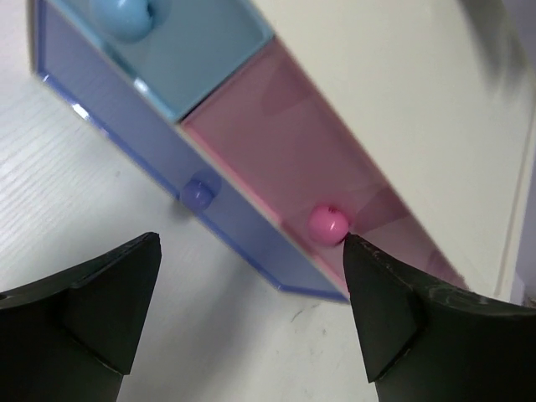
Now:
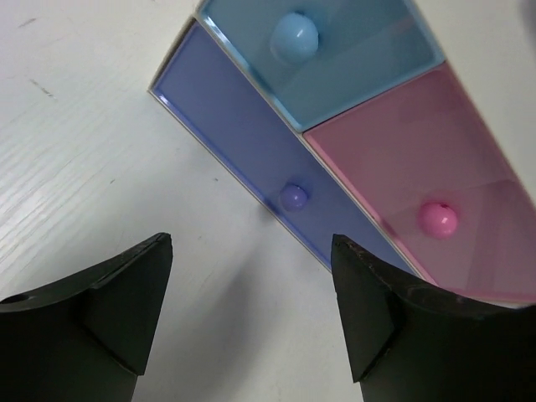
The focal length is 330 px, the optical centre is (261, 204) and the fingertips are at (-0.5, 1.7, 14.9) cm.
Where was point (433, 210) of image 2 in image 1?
[320, 214]
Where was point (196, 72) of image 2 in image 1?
[63, 51]
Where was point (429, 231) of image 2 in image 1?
[320, 238]
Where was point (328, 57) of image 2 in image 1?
[169, 30]
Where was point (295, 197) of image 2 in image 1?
[197, 195]
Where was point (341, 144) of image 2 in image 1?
[220, 136]
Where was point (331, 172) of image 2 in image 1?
[220, 169]
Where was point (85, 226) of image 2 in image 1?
out of view
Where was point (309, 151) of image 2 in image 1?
[190, 145]
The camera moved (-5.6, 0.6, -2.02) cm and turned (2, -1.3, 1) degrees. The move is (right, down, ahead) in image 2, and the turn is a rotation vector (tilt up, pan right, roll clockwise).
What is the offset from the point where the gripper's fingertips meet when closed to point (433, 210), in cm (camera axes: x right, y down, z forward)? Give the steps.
Match in image 1: (320, 214)
Lens distortion: small
With the camera's turn undone = (320, 214) rotated by (-2, 1.3, -1) degrees = (328, 225)
Parallax in x = 328 - 433 = -105 px
Pixels from centre = 328 - 261 = 67 px
Depth = (focal length * move right - pixels from centre * move ahead) / parallax = (330 * (-5.6) - 67 * (-2.02)) / (-105) = (-1848 - (-135.34)) / (-105) = -1712.66 / (-105) = 16.3 cm
Right of the camera = (x - centre x) * depth / focal length = (433 - 261) * 16.3 / 330 = 8.5 cm
Down from the camera = (y - centre y) * depth / focal length = (210 - 204) * 16.3 / 330 = 0.3 cm
Offset = (right, down, depth) - fingertips = (8.5, 0.3, 16.3) - (-0.5, 1.7, 14.9) = (9.0, -1.4, 1.4) cm
If I closed now, would that point be between the fingertips? no
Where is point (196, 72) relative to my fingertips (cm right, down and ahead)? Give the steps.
Match in image 1: (63, 51)
Lens distortion: small
With the camera's turn undone = (63, 51) rotated by (-2, 1.3, -1) degrees = (73, 70)
Parallax in x = 73 - 196 = -123 px
Pixels from centre = 73 - 261 = -188 px
Depth = (focal length * move right - pixels from centre * move ahead) / parallax = (330 * (-5.6) - (-188) * (-2.02)) / (-123) = (-1848 - 379.76) / (-123) = -2227.76 / (-123) = 18.1 cm
Right of the camera = (x - centre x) * depth / focal length = (196 - 261) * 18.1 / 330 = -3.6 cm
Down from the camera = (y - centre y) * depth / focal length = (72 - 204) * 18.1 / 330 = -7.2 cm
Offset = (right, down, depth) - fingertips = (-3.6, -7.2, 18.1) - (-0.5, 1.7, 14.9) = (-3.1, -8.9, 3.2) cm
If I closed now, would that point be between the fingertips? no
